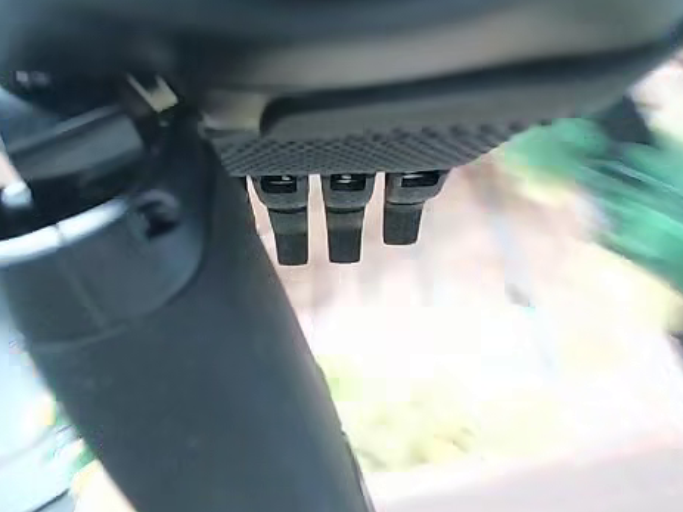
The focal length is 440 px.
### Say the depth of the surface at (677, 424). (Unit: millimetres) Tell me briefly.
I'd say 195 millimeters.

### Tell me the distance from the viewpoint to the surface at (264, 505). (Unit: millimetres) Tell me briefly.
It's about 74 millimeters away.

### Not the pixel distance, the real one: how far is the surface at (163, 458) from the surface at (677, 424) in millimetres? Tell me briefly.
About 217 millimeters.

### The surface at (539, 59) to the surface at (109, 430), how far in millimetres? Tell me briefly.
approx 72 millimeters

